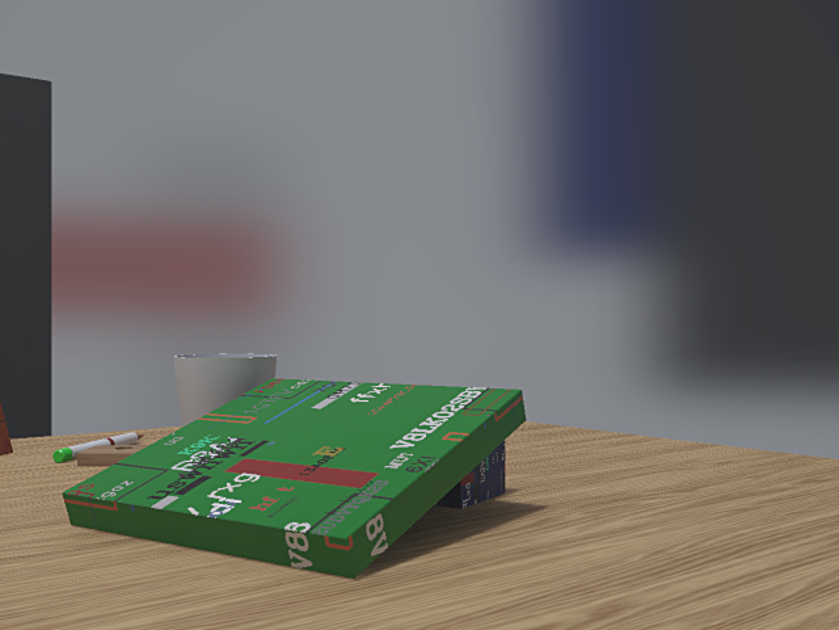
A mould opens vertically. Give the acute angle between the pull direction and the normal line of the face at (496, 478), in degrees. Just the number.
90
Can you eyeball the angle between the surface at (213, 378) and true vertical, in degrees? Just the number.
6
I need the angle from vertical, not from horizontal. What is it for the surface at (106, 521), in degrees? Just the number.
17
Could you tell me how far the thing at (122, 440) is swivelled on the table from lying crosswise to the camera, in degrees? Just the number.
78
